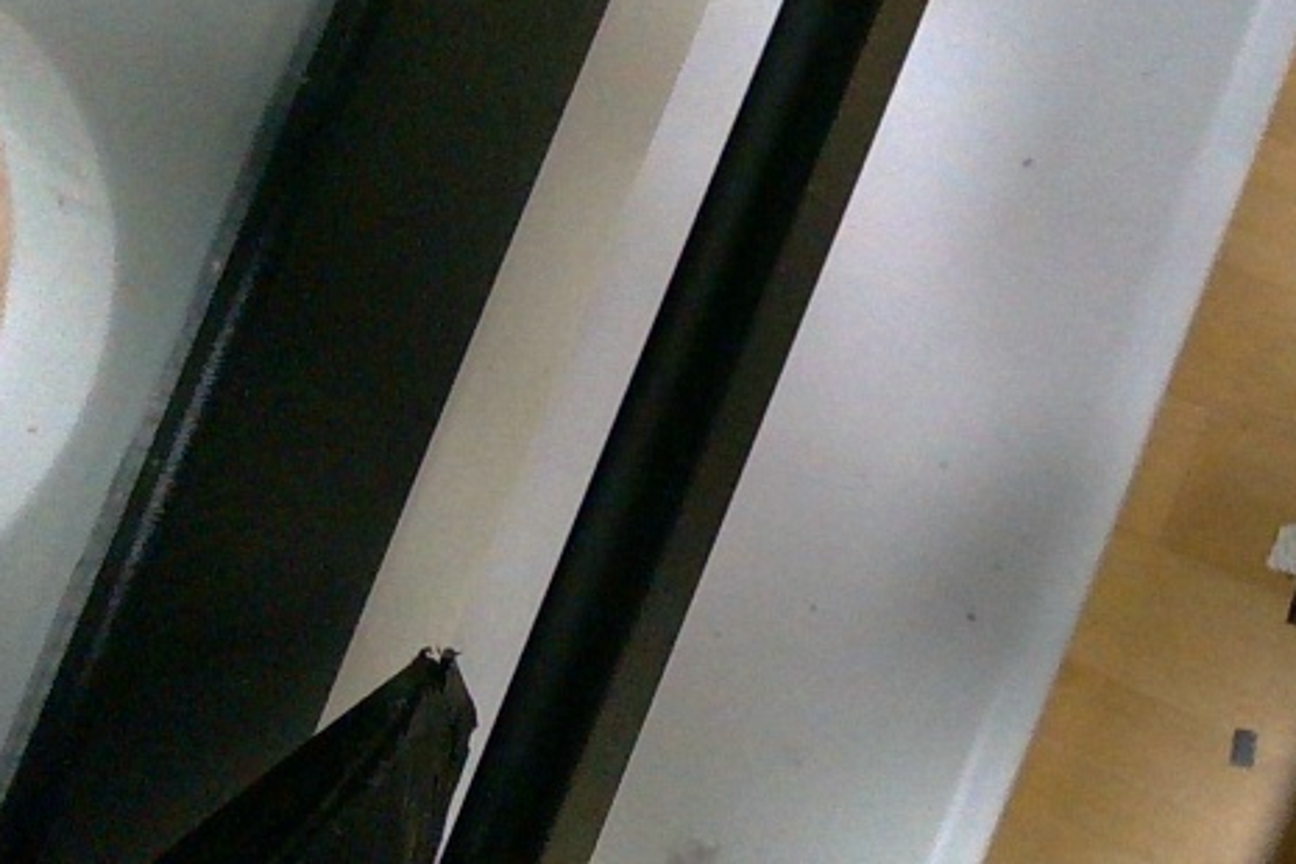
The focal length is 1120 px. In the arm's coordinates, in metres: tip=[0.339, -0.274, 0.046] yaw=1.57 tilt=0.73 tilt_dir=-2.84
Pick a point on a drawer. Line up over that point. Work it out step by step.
Drawer: at (990, 447)
Spot straight below the gripper: (1003, 645)
Error right in the image ≈ -0.002 m
Error up in the image ≈ 0.043 m
Image right, in the arm's axes = (cos(yaw), sin(yaw)) = (cos(1.57), sin(1.57)) = (0.001, 1.000)
Image up, in the arm's axes = (-sin(yaw), cos(yaw)) = (-1.000, 0.001)
Move = error right · image right + error up · image up = -0.002 · (0.001, 1.000) + 0.043 · (-1.000, 0.001) = (-0.043, -0.002) m
Goal = tip + move = (0.339, -0.274) + (-0.043, -0.002) = (0.296, -0.276) m
Distance to move = √((-0.043)² + (-0.002)²) = 0.043 m
Lined up before moving (within 0.02 m)? 0.043 ≥ 0.02, so no
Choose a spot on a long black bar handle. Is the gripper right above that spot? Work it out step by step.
Long black bar handle: at (653, 447)
Spot straight below the gripper: (1003, 645)
Error right in the image ≈ -0.016 m
Error up in the image ≈ 0.018 m
Image right, in the arm's axes = (cos(yaw), sin(yaw)) = (cos(1.57), sin(1.57)) = (0.001, 1.000)
Image up, in the arm's axes = (-sin(yaw), cos(yaw)) = (-1.000, 0.001)
Move = error right · image right + error up · image up = -0.016 · (0.001, 1.000) + 0.018 · (-1.000, 0.001) = (-0.018, -0.016) m
Goal = tip + move = (0.339, -0.274) + (-0.018, -0.016) = (0.321, -0.290) m
Distance to move = √((-0.018)² + (-0.016)²) = 0.024 m
Lined up (within 0.02 m)? 0.024 ≥ 0.02, so no
